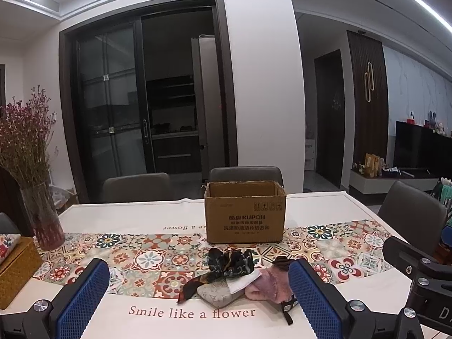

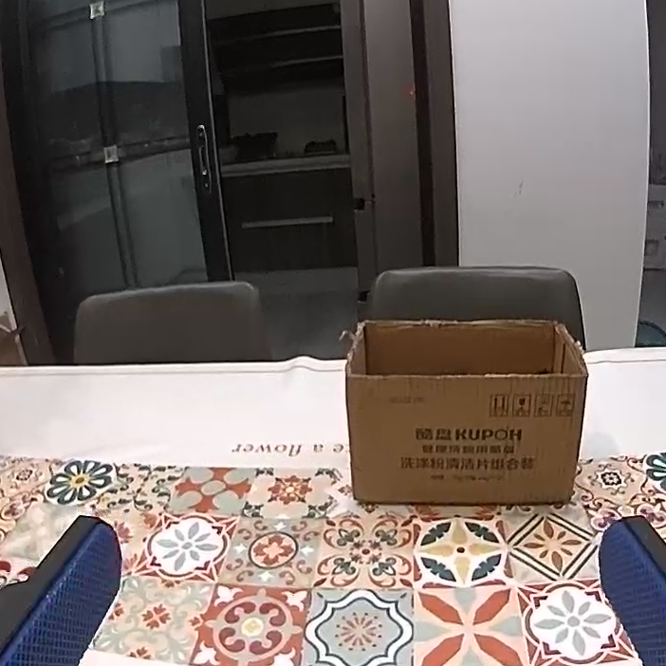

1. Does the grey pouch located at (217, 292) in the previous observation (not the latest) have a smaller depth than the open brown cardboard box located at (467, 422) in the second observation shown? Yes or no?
Yes.
